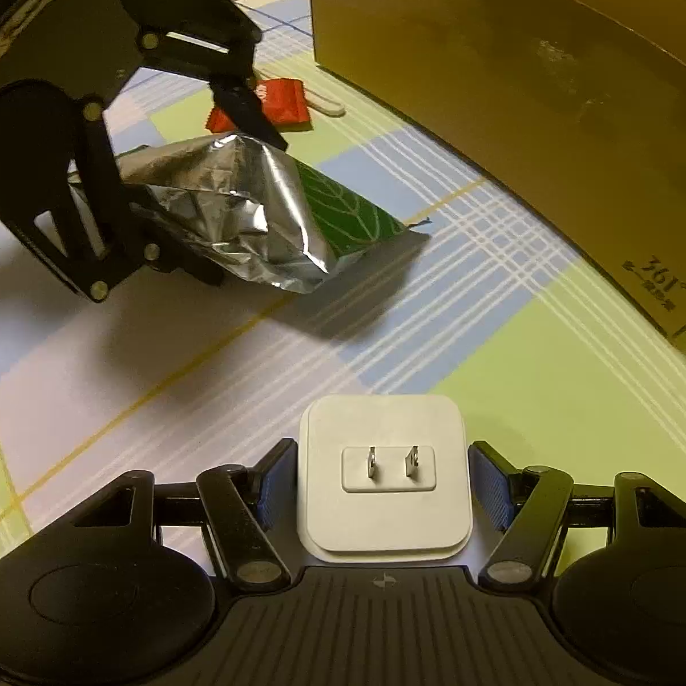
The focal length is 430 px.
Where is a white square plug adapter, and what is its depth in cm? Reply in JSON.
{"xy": [382, 477], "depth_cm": 12.3}
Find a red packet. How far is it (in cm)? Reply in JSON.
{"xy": [281, 104], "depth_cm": 24.5}
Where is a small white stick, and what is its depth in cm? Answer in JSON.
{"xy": [327, 104], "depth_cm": 26.5}
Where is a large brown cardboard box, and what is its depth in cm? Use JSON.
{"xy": [585, 112], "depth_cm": 16.0}
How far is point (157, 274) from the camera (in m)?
0.20
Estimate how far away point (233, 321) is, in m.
0.19
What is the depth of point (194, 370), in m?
0.18
